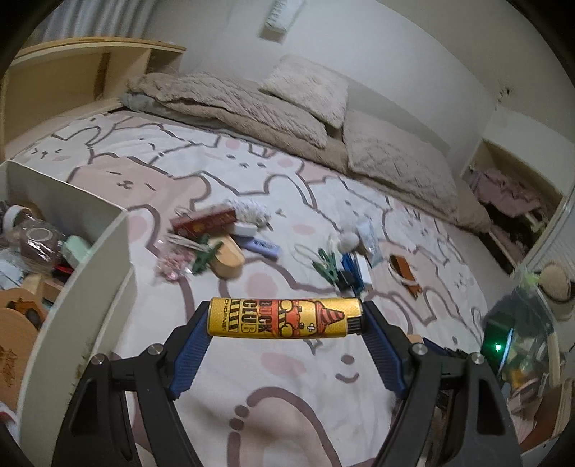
**The spot at (275, 198) and the bedspread @ (323, 413): distance? I need it in inches. Answer in a sentence.**
The distance of the spot at (275, 198) from the bedspread @ (323, 413) is about 16 inches.

**Range to the bedspread @ (323, 413)? I need it in inches. Tell me briefly.**
The depth at the bedspread @ (323, 413) is 7 inches.

**Which sits further from the lens, the spot at (409, 196) or the spot at (280, 74)? Answer in a sentence.**
Between the spot at (409, 196) and the spot at (280, 74), the one that lies farther from the camera is the spot at (409, 196).

